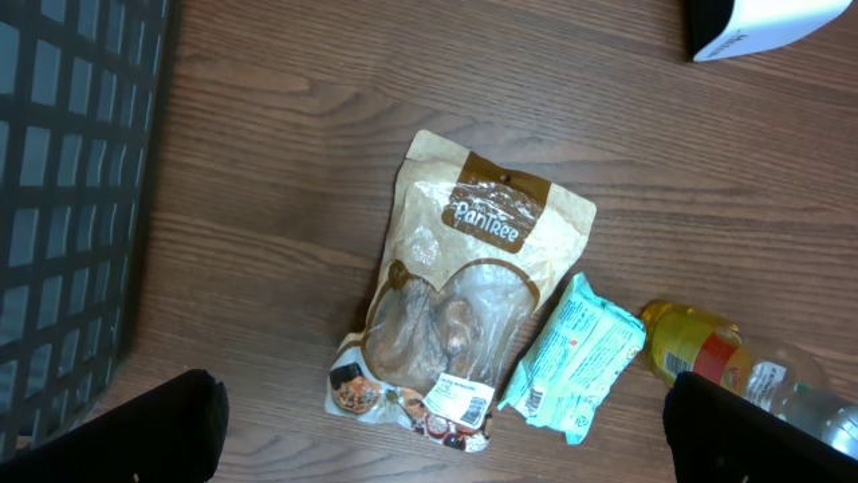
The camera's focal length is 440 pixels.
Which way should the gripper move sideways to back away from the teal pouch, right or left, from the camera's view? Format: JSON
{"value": "left"}

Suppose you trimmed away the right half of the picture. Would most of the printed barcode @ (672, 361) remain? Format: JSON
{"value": "no"}

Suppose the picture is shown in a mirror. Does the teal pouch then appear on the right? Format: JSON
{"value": "no"}

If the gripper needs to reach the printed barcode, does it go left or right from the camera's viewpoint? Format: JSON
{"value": "right"}

